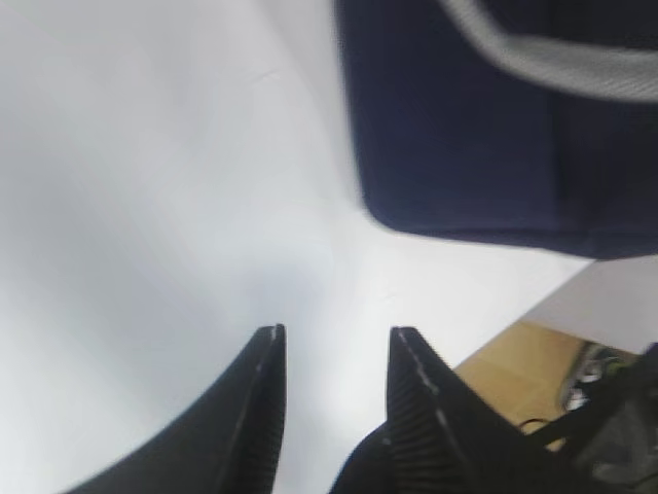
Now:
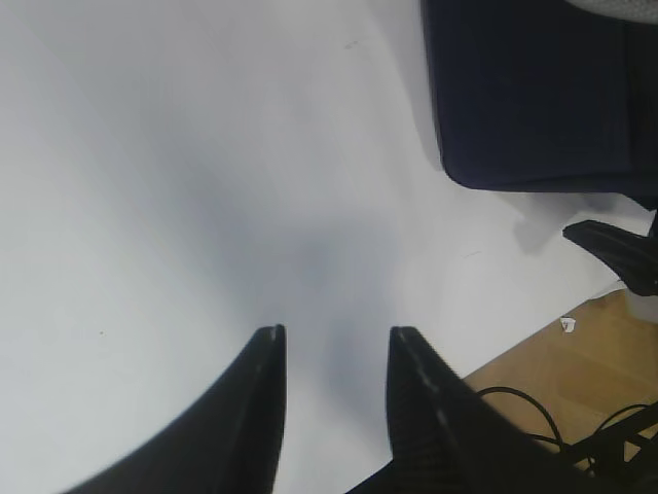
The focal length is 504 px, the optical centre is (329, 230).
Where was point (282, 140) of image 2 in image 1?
[195, 171]
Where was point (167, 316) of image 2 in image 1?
[45, 384]
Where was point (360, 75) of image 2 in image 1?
[286, 101]
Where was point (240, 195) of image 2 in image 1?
[142, 235]
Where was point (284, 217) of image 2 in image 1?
[195, 259]
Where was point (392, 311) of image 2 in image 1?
[312, 356]
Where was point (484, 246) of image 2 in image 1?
[407, 282]
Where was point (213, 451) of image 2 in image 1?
on the gripper
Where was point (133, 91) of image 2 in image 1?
[5, 109]
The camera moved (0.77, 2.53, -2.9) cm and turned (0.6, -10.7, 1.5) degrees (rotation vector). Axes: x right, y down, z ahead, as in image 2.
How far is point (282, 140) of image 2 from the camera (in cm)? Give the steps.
Match in image 1: (195, 171)
Lens distortion: small
Without the rotation = (195, 171) rotated by (-0.6, 10.7, -1.5) degrees = (291, 180)
Shift in y = 180 - 140 = 40 px
Pixels from centre = 180 - 230 = -50 px
Depth = (focal length × move down - pixels from centre × move ahead) / shift = (504 × 2.53 - (-50) × (-2.9)) / 40 = (1275.12 - 145) / 40 = 1130.12 / 40 = 28.3 cm
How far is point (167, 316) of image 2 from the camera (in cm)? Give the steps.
Match in image 1: (45, 384)
Lens distortion: small
Without the rotation = (45, 384) rotated by (-0.6, 10.7, -1.5) degrees = (161, 383)
Shift in y = 383 - 316 = 67 px
Pixels from centre = 383 - 230 = 153 px
Depth = (focal length × move down - pixels from centre × move ahead) / shift = (504 × 2.53 - 153 × (-2.9)) / 67 = (1275.12 - (-443.7)) / 67 = 1718.82 / 67 = 25.7 cm
